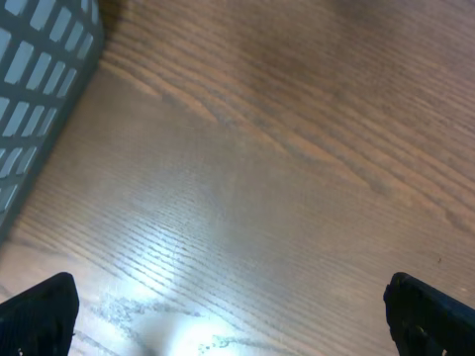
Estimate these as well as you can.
The gripper is lined up with the grey slatted basket at <4, 53> once it moves 12.3 centimetres to the left and 5.7 centimetres up.
Ignoring sideways offset, the grey slatted basket at <4, 53> is ahead of the fingertips along the gripper's pointing direction by 11.8 centimetres.
